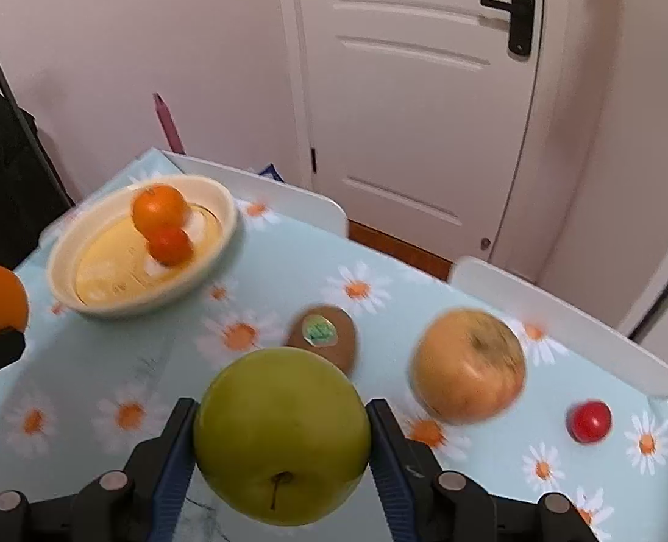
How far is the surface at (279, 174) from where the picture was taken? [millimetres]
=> Its depth is about 1411 mm.
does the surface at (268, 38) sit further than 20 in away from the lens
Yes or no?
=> Yes.
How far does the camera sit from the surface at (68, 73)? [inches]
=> It's roughly 23.1 in from the lens.
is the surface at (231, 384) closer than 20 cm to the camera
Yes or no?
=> Yes.
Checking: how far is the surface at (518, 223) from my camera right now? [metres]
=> 1.126 m.
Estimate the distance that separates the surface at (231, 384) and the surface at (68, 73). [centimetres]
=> roughly 87.6 cm
